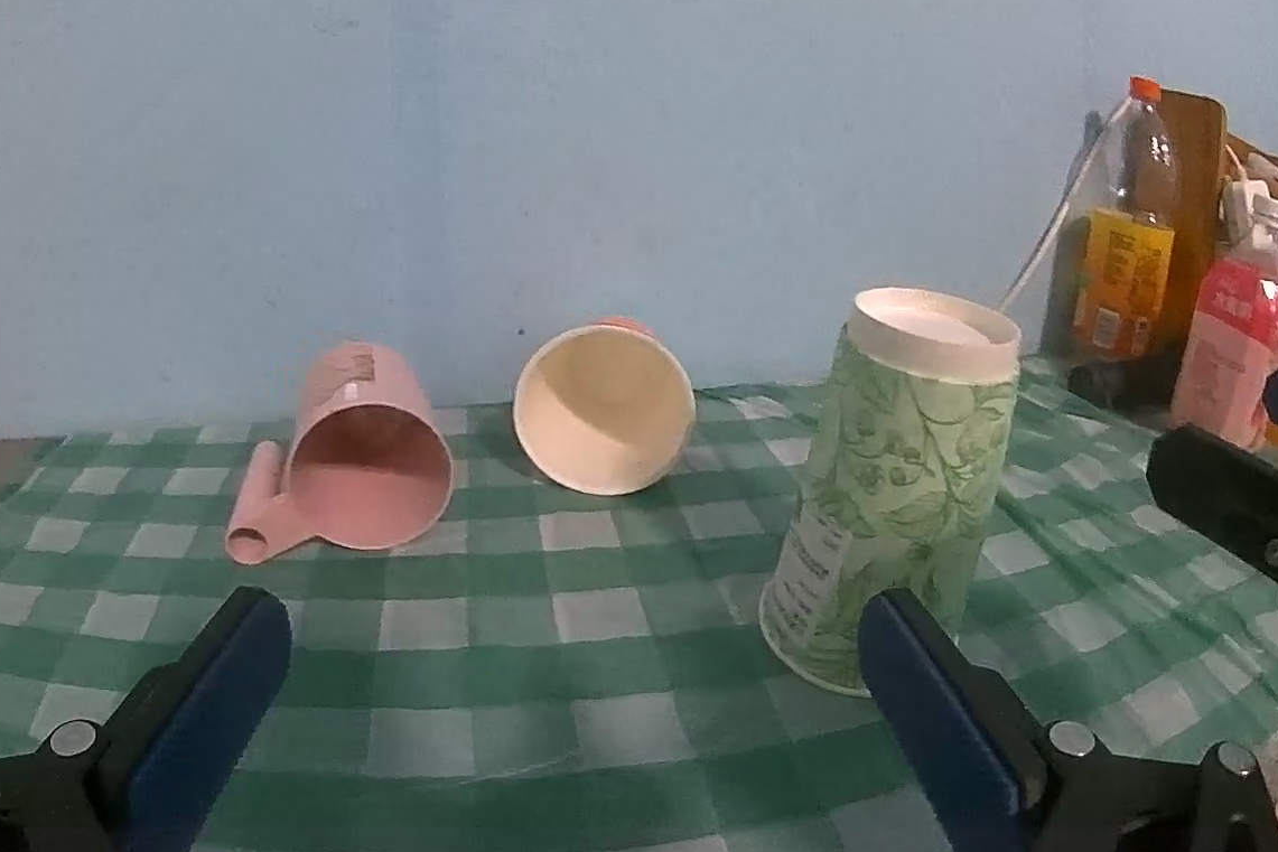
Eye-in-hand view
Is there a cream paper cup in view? yes
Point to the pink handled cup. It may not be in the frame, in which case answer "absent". (363, 455)
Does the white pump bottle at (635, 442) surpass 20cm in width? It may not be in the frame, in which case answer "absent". absent
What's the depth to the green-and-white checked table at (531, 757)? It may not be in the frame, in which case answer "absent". about 20.0cm
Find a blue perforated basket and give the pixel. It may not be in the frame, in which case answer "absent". absent
